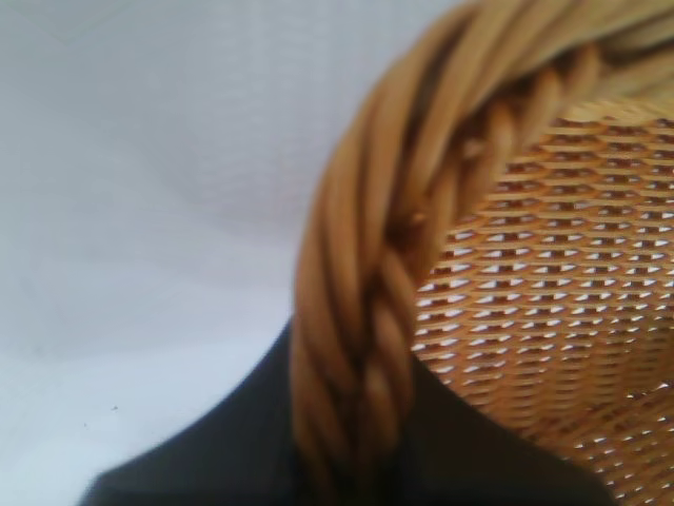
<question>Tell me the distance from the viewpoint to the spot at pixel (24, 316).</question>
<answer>207 mm.</answer>
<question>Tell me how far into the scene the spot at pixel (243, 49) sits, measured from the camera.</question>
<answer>200 mm.</answer>
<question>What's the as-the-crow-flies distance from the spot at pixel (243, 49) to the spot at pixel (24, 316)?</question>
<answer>130 mm.</answer>
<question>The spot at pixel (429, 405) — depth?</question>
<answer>80 mm.</answer>
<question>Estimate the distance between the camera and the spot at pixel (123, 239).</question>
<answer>210 mm.</answer>
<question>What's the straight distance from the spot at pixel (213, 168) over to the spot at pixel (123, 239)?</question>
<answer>44 mm.</answer>
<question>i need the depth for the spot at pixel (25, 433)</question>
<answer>223 mm.</answer>
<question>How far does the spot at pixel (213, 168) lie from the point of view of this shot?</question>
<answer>211 mm.</answer>
